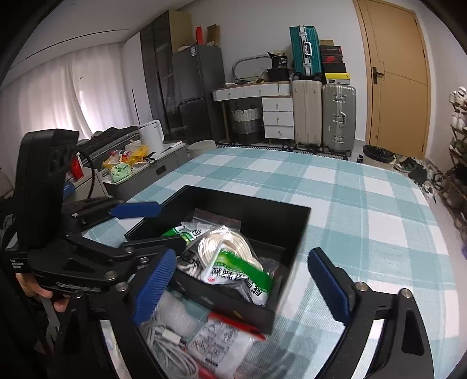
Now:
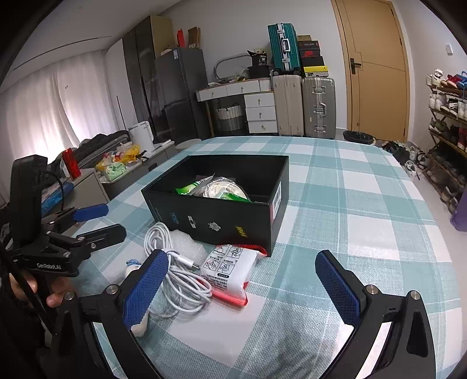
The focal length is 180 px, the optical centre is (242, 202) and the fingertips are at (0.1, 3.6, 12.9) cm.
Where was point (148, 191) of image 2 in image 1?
[131, 238]
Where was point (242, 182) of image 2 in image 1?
[249, 228]
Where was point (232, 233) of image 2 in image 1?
[227, 311]
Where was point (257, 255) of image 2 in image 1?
[254, 342]
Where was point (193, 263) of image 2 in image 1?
[180, 340]
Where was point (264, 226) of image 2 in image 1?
[264, 317]
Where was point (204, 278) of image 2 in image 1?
[191, 357]
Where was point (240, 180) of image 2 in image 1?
[247, 224]
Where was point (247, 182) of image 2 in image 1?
[255, 226]
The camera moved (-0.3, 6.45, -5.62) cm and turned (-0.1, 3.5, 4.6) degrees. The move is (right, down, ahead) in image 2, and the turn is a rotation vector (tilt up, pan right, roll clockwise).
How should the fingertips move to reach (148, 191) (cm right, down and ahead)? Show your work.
In image 1: (131, 238)
Lens distortion: too large to triangulate
Depth ≈ 21.3 cm
Right of the camera ≈ -12.4 cm
Down from the camera ≈ -1.4 cm
Offset = (right, down, depth) - fingertips = (-12.4, -1.4, 21.3) - (0.1, 3.6, 12.9) = (-12.5, -5.0, 8.4) cm
Would closing now pinch that exact spot? no
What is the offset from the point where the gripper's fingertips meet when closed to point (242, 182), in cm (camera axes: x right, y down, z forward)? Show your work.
In image 1: (249, 228)
Lens distortion: small
With the camera's turn undone = (249, 228) rotated by (0.1, -3.5, -4.6) degrees = (240, 227)
Disparity in y = 227 - 182 = 45 px
Pixels from centre = 227 - 202 = 25 px
Depth = (focal length · move down - pixels from centre · move ahead) / disparity = (180 · 6.45 - 25 · (-5.62)) / 45 = (1161 - (-140.5)) / 45 = 1301.5 / 45 = 28.9 cm
Right of the camera = (x - centre x) · depth / focal length = (242 - 242) · 28.9 / 180 = 0.0 cm
Down from the camera = (y - centre y) · depth / focal length = (182 - 202) · 28.9 / 180 = -3.2 cm
Offset = (right, down, depth) - fingertips = (0.0, -3.2, 28.9) - (0.1, 3.6, 12.9) = (-0.1, -6.8, 16.0) cm
Would closing now pinch that exact spot? no
